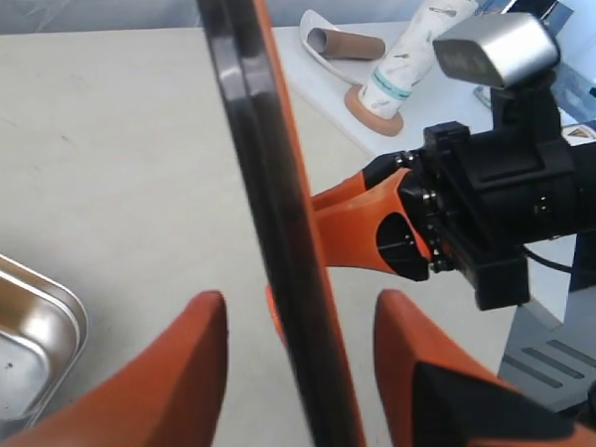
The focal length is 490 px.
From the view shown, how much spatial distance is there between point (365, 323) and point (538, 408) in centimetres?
49.6

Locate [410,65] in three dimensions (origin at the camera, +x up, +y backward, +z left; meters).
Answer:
(0.295, -0.901, -0.210)

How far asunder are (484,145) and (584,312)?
165.0cm

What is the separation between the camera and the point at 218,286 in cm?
48.4

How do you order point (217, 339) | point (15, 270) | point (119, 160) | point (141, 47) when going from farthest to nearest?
point (141, 47)
point (119, 160)
point (15, 270)
point (217, 339)

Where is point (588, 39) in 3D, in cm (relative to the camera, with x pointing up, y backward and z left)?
(143.7, -379.2, -226.3)

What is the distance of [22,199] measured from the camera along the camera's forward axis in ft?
1.450

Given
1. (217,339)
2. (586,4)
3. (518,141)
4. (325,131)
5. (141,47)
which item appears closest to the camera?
(217,339)

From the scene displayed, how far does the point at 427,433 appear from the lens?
83mm

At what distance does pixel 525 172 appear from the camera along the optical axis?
0.762 ft

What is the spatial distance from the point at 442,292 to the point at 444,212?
1.565 ft

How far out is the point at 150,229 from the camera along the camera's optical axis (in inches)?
19.32

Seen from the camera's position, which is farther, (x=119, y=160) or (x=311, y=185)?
(x=311, y=185)

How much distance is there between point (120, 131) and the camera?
57.0 cm

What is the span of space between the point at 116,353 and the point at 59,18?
1.774 feet

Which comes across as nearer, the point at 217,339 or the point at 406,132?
the point at 217,339

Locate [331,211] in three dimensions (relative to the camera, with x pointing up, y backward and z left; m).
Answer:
(0.007, -0.267, -0.018)

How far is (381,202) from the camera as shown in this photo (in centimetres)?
24.9

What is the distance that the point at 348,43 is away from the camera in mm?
1097

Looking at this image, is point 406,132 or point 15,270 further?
point 406,132

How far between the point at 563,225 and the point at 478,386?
19.4 cm

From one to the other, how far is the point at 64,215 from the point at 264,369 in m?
0.231

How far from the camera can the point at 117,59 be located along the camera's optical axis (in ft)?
2.213
